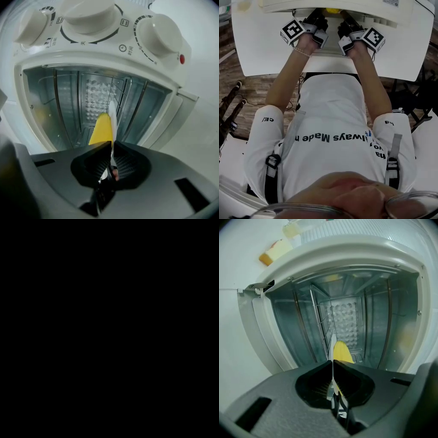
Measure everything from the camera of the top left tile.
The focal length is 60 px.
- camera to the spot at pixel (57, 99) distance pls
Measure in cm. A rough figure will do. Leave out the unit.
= 12
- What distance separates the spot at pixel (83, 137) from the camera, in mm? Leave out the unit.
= 312
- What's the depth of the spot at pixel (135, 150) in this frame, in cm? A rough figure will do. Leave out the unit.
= 7
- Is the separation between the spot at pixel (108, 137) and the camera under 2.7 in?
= No.
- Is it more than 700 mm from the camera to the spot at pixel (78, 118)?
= No.
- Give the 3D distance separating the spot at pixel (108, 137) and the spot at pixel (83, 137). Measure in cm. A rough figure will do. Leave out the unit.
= 26
